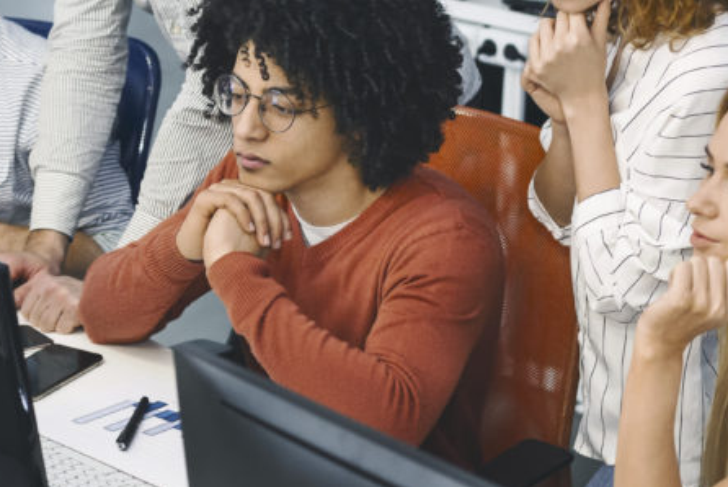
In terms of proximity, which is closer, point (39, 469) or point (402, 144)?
point (39, 469)

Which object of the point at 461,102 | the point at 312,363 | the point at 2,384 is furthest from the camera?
the point at 461,102

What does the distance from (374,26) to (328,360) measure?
1.24 ft

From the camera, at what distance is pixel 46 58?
270 centimetres

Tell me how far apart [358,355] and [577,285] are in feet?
1.02

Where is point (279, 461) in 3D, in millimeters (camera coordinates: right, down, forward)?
(-63, 162, 1356)

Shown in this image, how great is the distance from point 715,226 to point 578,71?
14.9 inches

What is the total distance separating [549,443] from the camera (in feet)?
7.06

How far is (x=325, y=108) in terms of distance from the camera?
201 centimetres

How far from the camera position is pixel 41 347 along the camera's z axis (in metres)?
2.27

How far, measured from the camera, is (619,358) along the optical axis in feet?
7.12

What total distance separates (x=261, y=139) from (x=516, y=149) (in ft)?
1.27

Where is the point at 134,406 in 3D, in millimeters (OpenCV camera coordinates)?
(-269, 190, 2131)

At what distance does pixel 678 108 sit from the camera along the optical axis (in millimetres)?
2047

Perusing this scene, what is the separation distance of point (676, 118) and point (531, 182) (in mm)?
241

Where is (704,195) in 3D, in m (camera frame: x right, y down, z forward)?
(0.33, -0.05, 1.80)

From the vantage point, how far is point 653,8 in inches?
81.8

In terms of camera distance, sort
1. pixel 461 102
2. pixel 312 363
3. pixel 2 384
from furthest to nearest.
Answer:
pixel 461 102 → pixel 312 363 → pixel 2 384

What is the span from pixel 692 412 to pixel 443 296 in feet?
1.12

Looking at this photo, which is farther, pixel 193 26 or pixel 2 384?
pixel 193 26

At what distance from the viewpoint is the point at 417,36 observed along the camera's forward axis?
206 cm

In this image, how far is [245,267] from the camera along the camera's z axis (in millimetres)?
2034

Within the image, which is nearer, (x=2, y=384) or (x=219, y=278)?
(x=2, y=384)
